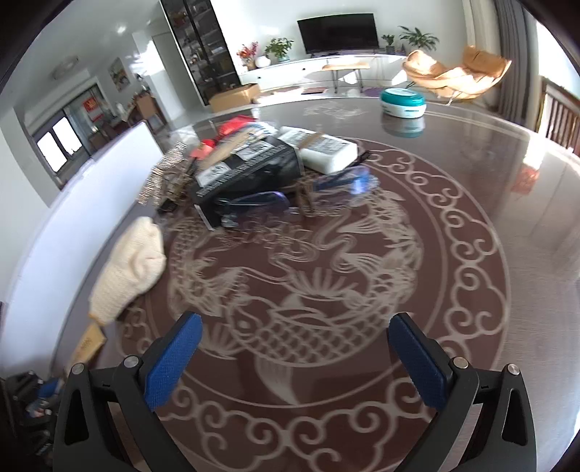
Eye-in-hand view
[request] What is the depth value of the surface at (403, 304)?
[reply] Around 10.8 centimetres
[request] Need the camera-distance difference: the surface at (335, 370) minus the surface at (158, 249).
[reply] Around -6.8 centimetres
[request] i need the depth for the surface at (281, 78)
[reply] Around 222.6 centimetres
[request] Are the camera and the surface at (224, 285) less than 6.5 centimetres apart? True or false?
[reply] False
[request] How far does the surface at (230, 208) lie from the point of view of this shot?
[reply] Around 17.5 centimetres
